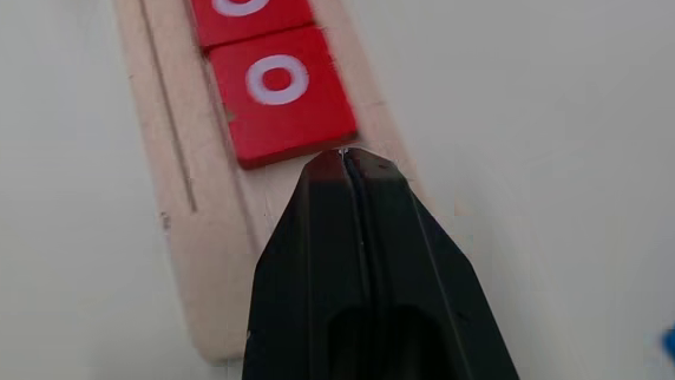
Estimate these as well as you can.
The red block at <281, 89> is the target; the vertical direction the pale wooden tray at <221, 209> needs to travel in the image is up.
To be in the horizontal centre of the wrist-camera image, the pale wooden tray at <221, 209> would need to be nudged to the right.
